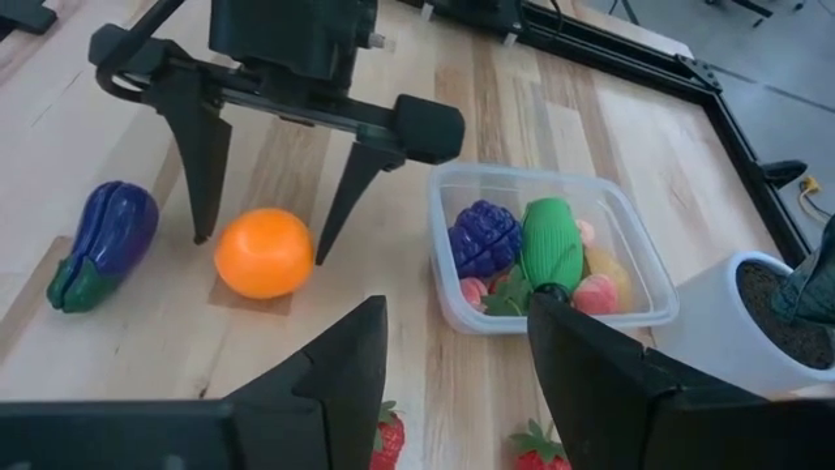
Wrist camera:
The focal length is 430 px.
If the eggplant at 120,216 tows the orange at 265,246 behind it, which way is the pair heading in the image, right or left? -> left
The gripper is over the fruit at 485,233 and must go to the eggplant. Which way across the image should it move, left or right? -> left
If the camera rolled a half turn around its lens axis, which side of the image would the orange at 265,246 be on, right or left? -> right
